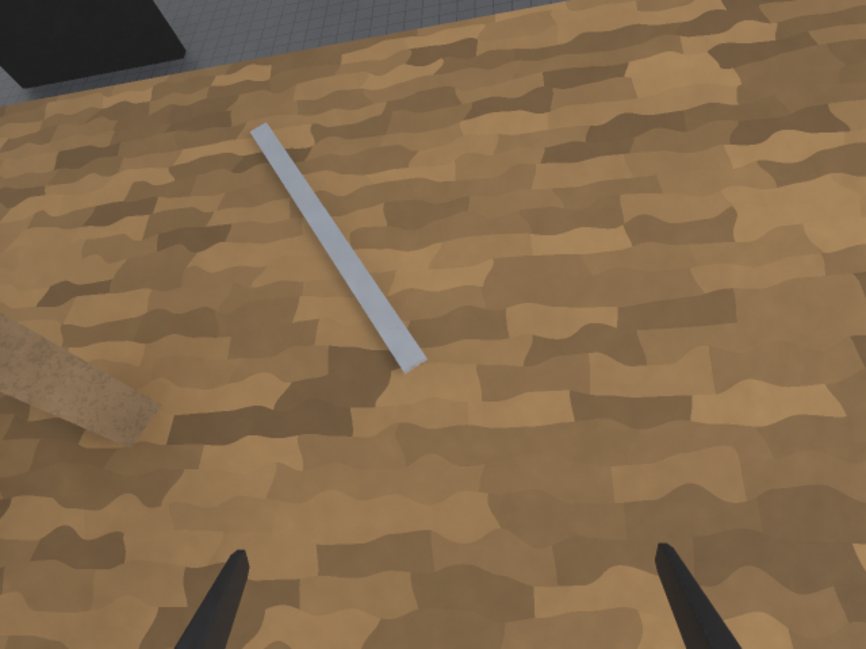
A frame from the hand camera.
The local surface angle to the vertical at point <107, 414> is 0°.
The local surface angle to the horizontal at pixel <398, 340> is 0°.
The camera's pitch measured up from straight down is 31°.
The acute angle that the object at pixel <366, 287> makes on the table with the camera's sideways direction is 59°.
